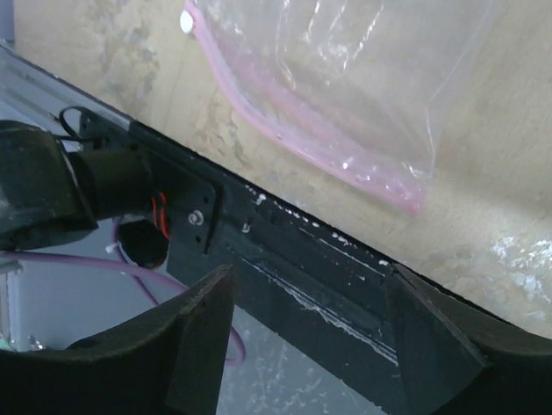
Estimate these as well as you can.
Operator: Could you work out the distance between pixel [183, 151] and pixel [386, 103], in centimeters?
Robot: 19.2cm
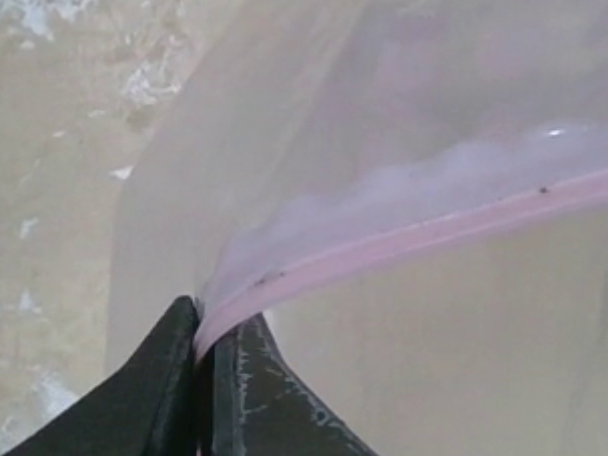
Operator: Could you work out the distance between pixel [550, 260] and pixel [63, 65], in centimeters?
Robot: 27.0cm
